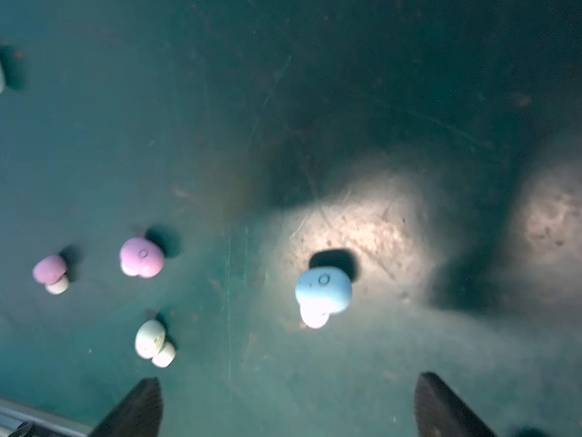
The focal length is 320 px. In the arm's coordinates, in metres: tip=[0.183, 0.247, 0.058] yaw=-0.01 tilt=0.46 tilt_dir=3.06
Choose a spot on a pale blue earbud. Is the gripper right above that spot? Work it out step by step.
Pale blue earbud: at (324, 291)
Where the gripper would land: (313, 315)
Offset right in the picture ≈ 0.003 m
Offset up in the picture ≈ 0.011 m
Picture right, in the arm's axes = (cos(yaw), sin(yaw)) = (cos(-0.01), sin(-0.01)) = (1.000, -0.010)
Picture up, in the arm's axes = (-sin(yaw), cos(yaw)) = (0.010, 1.000)
Move = offset right * picture right + offset up * picture up = 0.003 * (1.000, -0.010) + 0.011 * (0.010, 1.000) = (0.003, 0.011) m
New position = tip + move = (0.183, 0.247) + (0.003, 0.011) = (0.186, 0.258) m
Distance to move = sqrt(0.003^2 + 0.011^2) = 0.011 m
Lined up (within 0.02 m)? 0.011 < 0.02, so yes
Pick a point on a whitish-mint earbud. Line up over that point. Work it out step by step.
Whitish-mint earbud: at (152, 341)
Where the gripper would land: (313, 315)
Offset right in the picture ≈ -0.093 m
Offset up in the picture ≈ -0.055 m
Picture right, in the arm's axes = (cos(yaw), sin(yaw)) = (cos(-0.01), sin(-0.01)) = (1.000, -0.010)
Picture up, in the arm's axes = (-sin(yaw), cos(yaw)) = (0.010, 1.000)
Move = offset right * picture right + offset up * picture up = -0.093 * (1.000, -0.010) + (-0.055) * (0.010, 1.000) = (-0.094, -0.054) m
New position = tip + move = (0.183, 0.247) + (-0.094, -0.054) = (0.089, 0.193) m
Distance to move = sqrt((-0.094)^2 + (-0.054)^2) = 0.108 m
Lined up to begin with (within 0.02 m)? 0.108 >= 0.02, so no
